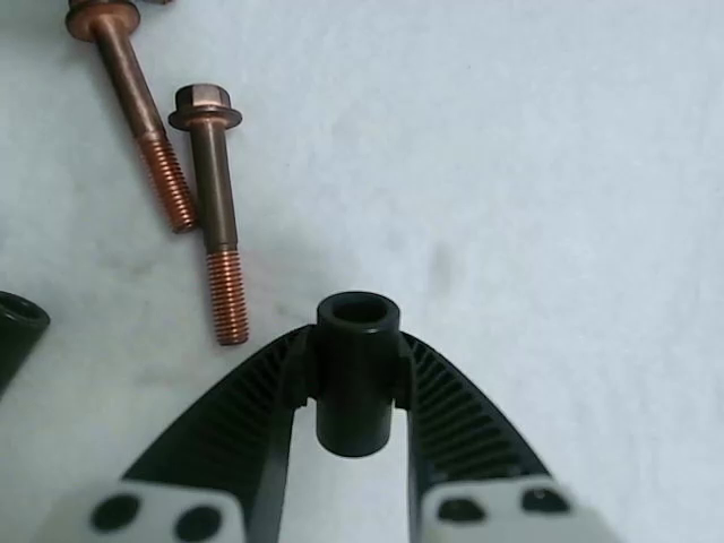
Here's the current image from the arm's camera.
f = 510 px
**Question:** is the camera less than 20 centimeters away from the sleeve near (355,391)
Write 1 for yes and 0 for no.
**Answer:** 1

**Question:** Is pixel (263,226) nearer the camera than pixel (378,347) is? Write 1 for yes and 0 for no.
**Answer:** 0

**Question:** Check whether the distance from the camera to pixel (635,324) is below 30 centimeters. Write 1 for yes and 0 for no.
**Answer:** 1

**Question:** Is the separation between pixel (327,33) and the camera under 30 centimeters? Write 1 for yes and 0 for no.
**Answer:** 1

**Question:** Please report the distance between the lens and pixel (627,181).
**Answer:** ~16 centimeters.

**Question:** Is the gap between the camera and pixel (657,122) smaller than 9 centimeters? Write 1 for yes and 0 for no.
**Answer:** 0

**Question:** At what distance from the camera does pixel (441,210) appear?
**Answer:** ~16 centimeters.

